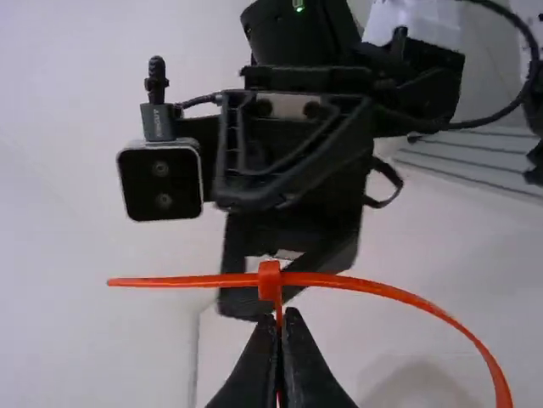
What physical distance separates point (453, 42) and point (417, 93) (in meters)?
0.059

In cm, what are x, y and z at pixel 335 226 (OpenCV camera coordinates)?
(2.7, 0.9, 15.7)

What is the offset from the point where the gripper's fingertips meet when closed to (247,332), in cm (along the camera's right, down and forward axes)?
(-6.9, 23.6, 61.9)

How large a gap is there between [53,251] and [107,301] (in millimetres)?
145

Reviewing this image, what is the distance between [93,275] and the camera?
70.9cm

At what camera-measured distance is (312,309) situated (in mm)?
631

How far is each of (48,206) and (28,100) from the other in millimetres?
244

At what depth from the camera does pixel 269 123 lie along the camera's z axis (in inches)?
5.59

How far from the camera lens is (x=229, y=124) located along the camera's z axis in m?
0.134

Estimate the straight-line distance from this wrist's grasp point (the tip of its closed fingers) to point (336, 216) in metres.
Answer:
0.076

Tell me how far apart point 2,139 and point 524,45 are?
99.1 cm

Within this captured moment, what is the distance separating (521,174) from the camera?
0.502 metres

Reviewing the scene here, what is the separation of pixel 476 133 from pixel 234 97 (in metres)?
0.664

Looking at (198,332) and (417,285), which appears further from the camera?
(198,332)

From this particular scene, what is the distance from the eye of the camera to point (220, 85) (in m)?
0.815

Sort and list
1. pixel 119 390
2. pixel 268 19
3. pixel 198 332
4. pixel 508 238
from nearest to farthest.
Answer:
1. pixel 268 19
2. pixel 508 238
3. pixel 119 390
4. pixel 198 332

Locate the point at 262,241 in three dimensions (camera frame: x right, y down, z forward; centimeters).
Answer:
(-0.8, 1.6, 15.8)

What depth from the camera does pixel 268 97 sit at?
14.5cm

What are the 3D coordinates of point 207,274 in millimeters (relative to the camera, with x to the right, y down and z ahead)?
(-202, 189, 937)

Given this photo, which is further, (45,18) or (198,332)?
(198,332)

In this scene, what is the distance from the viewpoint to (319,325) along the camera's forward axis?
1.915 feet

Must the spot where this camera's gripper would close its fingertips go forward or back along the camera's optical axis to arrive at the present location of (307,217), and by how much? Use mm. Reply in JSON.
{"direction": "forward", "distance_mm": 65}

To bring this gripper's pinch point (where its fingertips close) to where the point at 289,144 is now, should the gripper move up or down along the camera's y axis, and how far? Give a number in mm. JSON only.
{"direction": "up", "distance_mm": 61}

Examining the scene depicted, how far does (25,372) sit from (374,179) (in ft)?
2.599

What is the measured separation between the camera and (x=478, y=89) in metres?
0.942

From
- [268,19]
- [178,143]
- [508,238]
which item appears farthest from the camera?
[508,238]

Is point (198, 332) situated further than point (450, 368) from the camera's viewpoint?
Yes
